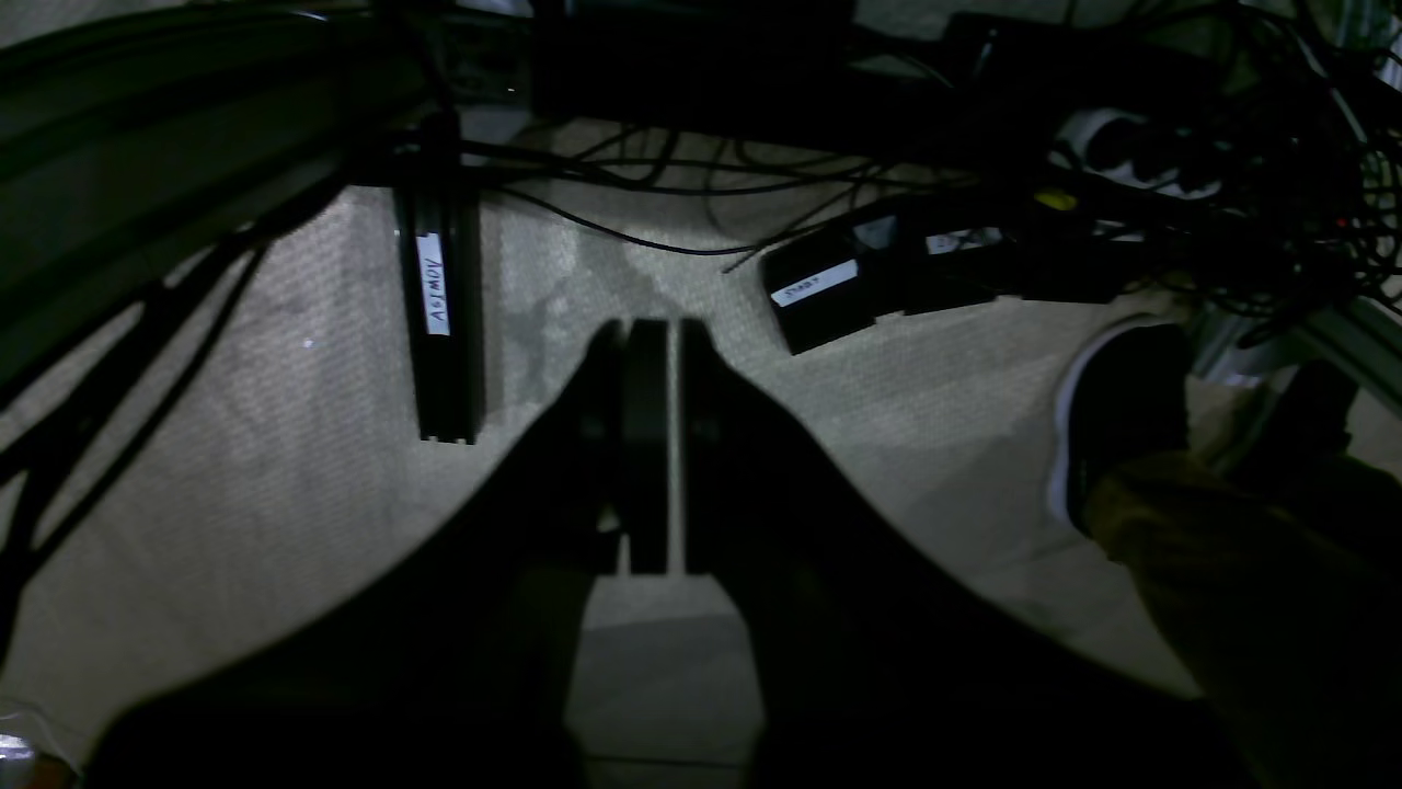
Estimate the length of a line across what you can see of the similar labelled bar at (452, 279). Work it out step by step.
Physical size: about 6.4 cm
Edge pixels: (404, 283), (480, 277)
Size in pixels = sqrt((480 - 404)^2 + (283 - 277)^2) = 76 px
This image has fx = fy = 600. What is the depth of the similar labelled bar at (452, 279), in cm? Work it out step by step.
Depth = focal length * physical size / size in pixels = 600 * 6.4 / 76 = 50.5 cm
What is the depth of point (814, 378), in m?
0.618
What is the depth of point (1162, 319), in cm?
59.0
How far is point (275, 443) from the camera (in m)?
0.608
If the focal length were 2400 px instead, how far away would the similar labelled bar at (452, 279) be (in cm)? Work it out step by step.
Depth = focal length * physical size / size in pixels = 2400 * 6.4 / 76 = 202.1 cm
